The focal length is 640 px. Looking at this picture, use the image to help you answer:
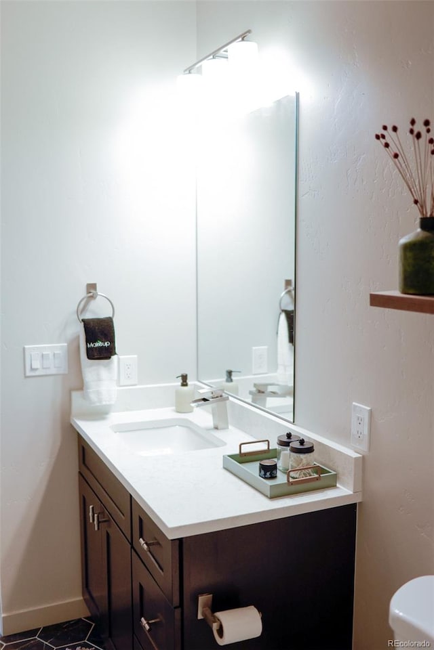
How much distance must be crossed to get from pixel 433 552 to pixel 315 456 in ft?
1.53

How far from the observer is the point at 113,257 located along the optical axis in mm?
2586

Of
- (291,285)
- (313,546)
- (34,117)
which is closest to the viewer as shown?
(313,546)

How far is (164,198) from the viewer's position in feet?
8.72

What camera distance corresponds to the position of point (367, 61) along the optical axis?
1.63 m

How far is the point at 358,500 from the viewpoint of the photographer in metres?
1.73

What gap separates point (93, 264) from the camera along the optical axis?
2.55 metres

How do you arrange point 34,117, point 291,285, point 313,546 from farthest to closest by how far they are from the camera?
point 34,117 → point 291,285 → point 313,546

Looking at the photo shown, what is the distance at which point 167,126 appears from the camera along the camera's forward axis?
8.63ft

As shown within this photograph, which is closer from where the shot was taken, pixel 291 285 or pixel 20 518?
pixel 291 285

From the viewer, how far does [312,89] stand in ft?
6.17

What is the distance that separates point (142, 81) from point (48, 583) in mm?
2072

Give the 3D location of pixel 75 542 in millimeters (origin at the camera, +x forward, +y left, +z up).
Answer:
(2619, 582, -898)

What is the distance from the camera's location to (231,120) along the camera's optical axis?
94.9 inches

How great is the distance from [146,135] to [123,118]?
0.11 m

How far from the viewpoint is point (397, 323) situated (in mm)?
1579

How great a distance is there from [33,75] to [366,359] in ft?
5.40

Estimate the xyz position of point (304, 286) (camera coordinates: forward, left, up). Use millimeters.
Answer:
(1961, -271, 120)

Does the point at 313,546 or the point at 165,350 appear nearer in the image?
the point at 313,546

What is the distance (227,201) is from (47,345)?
900mm

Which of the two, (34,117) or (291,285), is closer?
(291,285)

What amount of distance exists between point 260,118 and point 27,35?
37.0 inches

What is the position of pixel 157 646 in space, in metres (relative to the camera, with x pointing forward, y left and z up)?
(1.72, 0.16, -0.87)
